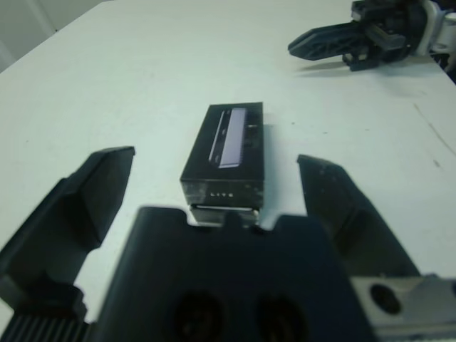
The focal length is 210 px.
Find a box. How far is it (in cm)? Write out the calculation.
Location: (222, 179)
Edges: (186, 164), (263, 162)
Span in pixels = √((263 - 186)² + (164 - 162)²) = 77 px
True span ≈ 5.3 cm
Distance = focal length × true span / span in pixels = 210 × 5.3 / 77 = 14.5 cm
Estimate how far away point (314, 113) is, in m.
0.223
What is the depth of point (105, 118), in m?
0.275
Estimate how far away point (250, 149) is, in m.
0.153
